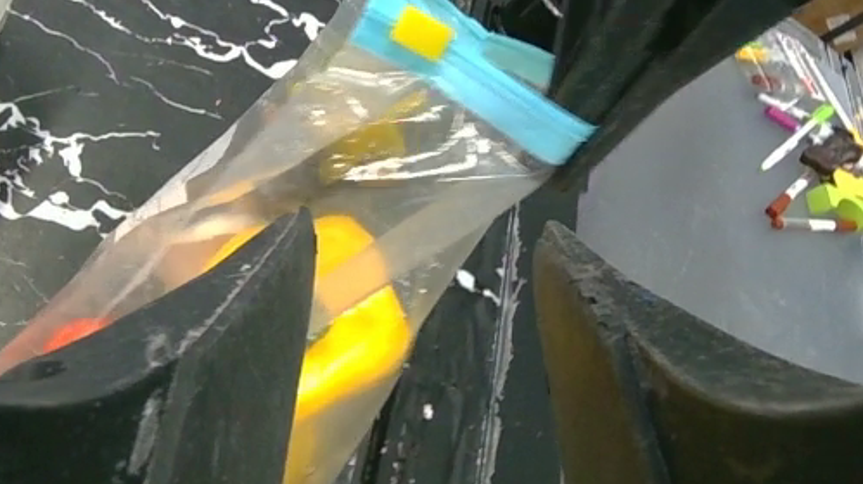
(1) Which direction and how far sideways to align the fingertips with the bag at (403, 156)?
Solution: left by 0.5 centimeters
(2) Looking down the gripper's axis, how far ahead of the tips is the bag at (403, 156)?
Solution: ~3.9 centimeters
